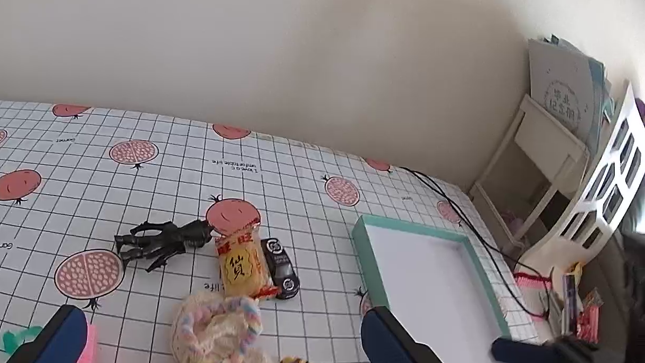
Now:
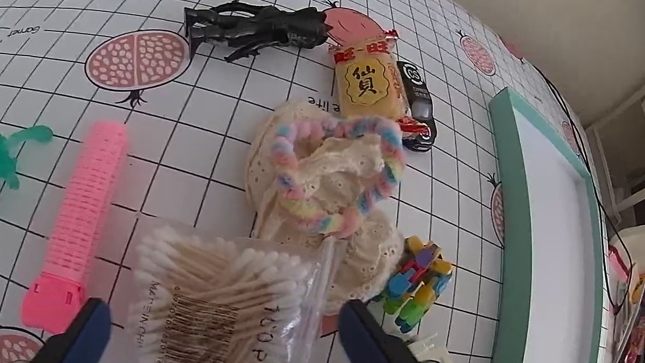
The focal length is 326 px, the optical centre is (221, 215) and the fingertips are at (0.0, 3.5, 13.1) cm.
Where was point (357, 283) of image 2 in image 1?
out of view
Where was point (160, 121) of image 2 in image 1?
[113, 318]
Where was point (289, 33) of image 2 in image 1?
[185, 241]
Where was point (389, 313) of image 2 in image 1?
out of view
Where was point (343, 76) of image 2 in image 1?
[224, 265]
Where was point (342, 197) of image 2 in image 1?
[229, 348]
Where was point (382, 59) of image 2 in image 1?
[248, 247]
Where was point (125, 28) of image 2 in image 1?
[75, 248]
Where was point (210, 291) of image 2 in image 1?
out of view
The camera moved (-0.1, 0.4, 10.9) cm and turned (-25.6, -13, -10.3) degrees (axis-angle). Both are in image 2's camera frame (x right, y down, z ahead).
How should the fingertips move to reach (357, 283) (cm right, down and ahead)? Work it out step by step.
Same point in image 1: out of view, so can't triangulate
Depth ≈ 13.6 cm
Right of the camera ≈ 6.1 cm
Down from the camera ≈ 3.1 cm
Offset = (right, down, depth) - fingertips = (6.1, 3.1, 13.6) - (0.0, 3.5, 13.1) = (6.1, -0.4, 0.5) cm
Between the fingers? no
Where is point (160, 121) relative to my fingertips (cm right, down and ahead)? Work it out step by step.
Same point in image 1: (113, 318)
Lens distortion: too large to triangulate
Depth ≈ 16.6 cm
Right of the camera ≈ -3.3 cm
Down from the camera ≈ -5.0 cm
Offset = (right, down, depth) - fingertips = (-3.3, -5.0, 16.6) - (0.0, 3.5, 13.1) = (-3.3, -8.5, 3.5) cm
Between the fingers? no
